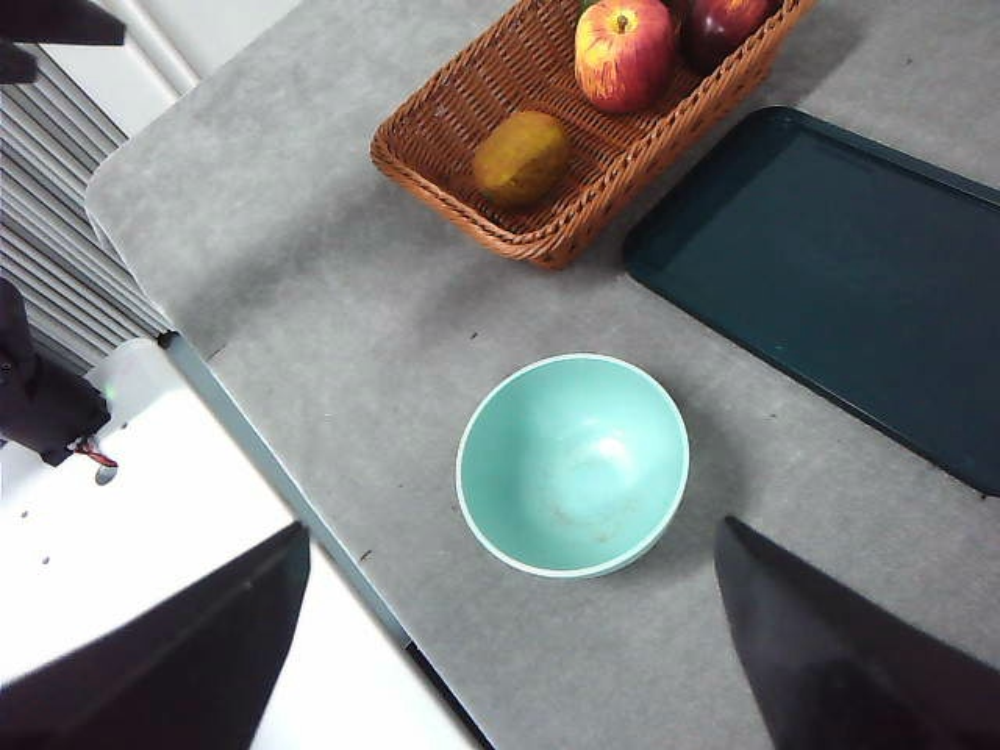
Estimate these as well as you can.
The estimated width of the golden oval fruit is 70 mm.
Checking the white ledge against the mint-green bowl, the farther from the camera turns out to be the white ledge.
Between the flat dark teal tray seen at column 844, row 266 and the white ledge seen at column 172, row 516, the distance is 458 mm.
